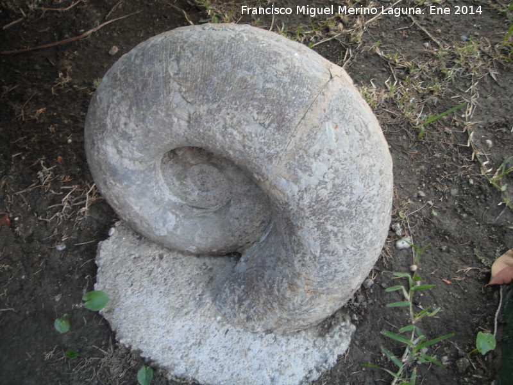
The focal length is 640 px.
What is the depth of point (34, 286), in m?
0.77
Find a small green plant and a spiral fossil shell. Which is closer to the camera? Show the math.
Small green plant: pixel (436, 119), depth ≈ 83.5 cm
Spiral fossil shell: pixel (247, 168), depth ≈ 63.8 cm
Depths: 63.8 < 83.5
Answer: spiral fossil shell
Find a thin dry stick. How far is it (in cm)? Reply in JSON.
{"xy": [425, 31], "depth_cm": 92.6}
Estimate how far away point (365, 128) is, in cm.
62.2
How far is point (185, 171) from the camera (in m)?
0.70
